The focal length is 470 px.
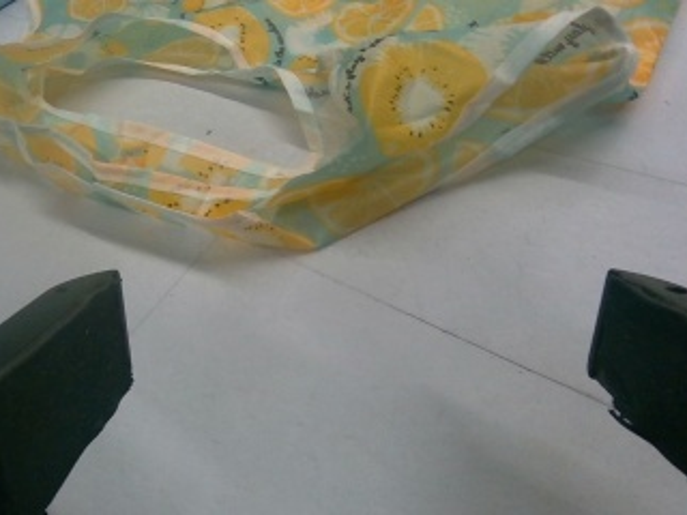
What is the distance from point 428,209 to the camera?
0.598ft

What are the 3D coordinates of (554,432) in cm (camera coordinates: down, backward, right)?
(4.7, -12.9, 5.7)

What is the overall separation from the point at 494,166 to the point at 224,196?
0.111m

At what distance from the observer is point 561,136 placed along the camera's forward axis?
0.646 ft

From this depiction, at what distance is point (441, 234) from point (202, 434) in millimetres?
106

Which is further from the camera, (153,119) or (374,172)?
(153,119)

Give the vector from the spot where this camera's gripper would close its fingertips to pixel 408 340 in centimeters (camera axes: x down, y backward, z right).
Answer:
(2.0, -3.8, 1.9)

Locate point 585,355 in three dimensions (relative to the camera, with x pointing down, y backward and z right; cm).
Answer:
(2.8, -14.0, 7.0)

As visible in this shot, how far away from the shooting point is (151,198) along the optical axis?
0.193 meters

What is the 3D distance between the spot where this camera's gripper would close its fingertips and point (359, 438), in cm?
5.1

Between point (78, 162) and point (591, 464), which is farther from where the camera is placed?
point (78, 162)

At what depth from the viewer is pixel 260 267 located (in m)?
0.176

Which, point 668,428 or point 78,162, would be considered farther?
point 78,162

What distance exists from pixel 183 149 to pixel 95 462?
0.420 feet

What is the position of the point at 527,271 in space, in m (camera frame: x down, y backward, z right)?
(0.005, -0.160, 0.061)

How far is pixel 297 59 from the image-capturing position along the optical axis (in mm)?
255

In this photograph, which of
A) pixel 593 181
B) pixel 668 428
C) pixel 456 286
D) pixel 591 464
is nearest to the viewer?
pixel 668 428

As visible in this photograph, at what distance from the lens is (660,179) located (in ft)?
0.580

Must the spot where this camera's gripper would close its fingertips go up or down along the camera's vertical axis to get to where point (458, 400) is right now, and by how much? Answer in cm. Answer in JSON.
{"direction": "down", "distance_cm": 3.5}

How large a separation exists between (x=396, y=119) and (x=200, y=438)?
12.1cm

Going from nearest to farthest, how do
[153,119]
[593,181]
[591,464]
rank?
[591,464], [593,181], [153,119]

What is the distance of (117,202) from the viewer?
0.674ft

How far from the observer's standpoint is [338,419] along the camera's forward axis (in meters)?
0.139

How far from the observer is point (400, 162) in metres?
0.170

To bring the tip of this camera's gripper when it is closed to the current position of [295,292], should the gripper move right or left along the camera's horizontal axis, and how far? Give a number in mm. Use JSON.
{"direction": "left", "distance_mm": 19}

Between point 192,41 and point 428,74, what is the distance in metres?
0.156

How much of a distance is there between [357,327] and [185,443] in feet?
0.213
